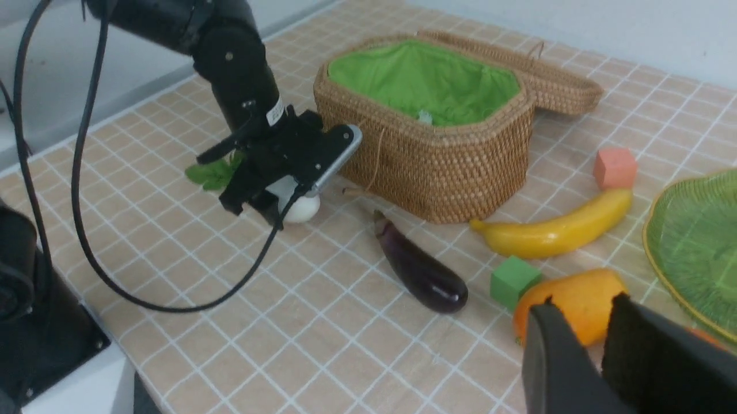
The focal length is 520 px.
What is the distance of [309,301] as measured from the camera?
0.562 metres

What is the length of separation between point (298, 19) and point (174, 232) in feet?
2.189

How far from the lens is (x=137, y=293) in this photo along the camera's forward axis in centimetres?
59.9

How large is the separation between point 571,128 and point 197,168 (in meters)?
0.537

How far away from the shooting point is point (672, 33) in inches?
31.25

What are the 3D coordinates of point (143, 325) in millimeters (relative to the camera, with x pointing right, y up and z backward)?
(-254, -118, -563)

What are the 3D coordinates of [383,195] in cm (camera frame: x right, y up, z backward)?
(0.5, 2.7, -66.9)

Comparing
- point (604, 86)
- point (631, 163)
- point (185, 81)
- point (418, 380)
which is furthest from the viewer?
point (185, 81)

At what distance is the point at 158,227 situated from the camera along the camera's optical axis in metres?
0.678

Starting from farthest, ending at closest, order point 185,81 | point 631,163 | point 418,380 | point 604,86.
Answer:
point 185,81, point 604,86, point 631,163, point 418,380

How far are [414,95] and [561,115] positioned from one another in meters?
0.217

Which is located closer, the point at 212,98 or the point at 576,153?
the point at 576,153

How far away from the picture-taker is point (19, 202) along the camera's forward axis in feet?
2.470

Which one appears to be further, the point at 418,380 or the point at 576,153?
the point at 576,153

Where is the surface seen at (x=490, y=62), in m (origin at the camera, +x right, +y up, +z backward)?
(0.138, 0.191, -0.651)

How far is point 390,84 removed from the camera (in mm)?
726

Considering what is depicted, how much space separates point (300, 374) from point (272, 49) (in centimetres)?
74.5

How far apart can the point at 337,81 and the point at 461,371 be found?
39.8 cm

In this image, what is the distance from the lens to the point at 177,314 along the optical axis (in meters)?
0.568

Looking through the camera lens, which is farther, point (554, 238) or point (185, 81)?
point (185, 81)

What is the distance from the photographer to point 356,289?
0.565 meters

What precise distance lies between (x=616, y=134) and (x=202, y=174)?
1.900 feet

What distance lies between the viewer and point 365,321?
53.4 centimetres
